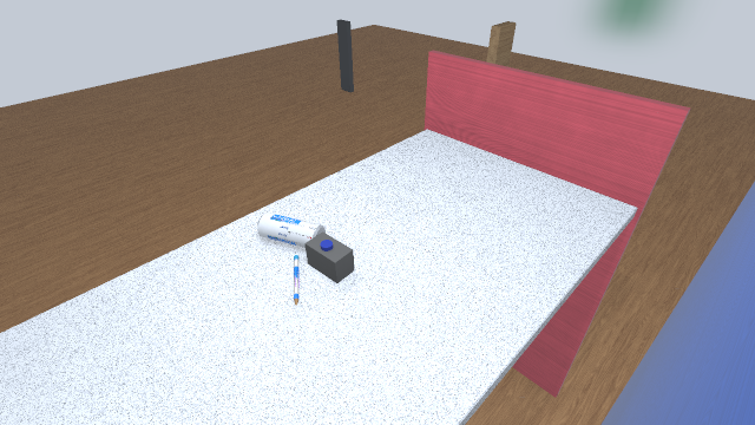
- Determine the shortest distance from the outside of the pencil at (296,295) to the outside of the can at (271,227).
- 0.02 m.
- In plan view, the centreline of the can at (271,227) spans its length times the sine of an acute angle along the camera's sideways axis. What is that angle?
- 69°.
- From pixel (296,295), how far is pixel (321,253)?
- 0.09 m.
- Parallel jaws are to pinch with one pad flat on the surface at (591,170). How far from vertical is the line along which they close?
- 90°.
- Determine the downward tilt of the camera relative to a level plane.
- 36°.
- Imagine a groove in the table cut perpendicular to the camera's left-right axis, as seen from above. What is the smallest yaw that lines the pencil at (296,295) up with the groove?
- 9°.
